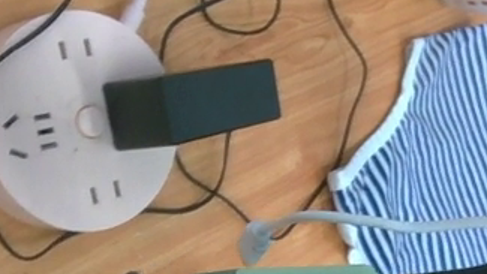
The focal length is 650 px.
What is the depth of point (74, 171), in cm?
29.0
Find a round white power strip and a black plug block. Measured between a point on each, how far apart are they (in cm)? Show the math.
Round white power strip: at (44, 163), depth ≈ 27.9 cm
Black plug block: at (176, 108), depth ≈ 27.3 cm
Gap in the image plane ≈ 6.2 cm
Depth gap = 27.9 - 27.3 = 0.6 cm
Distance = √(gap in the image plane² + depth gap²) = √(6.2² + 0.6²) = 6.2 cm
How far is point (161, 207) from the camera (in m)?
0.360
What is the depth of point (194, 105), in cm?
27.9
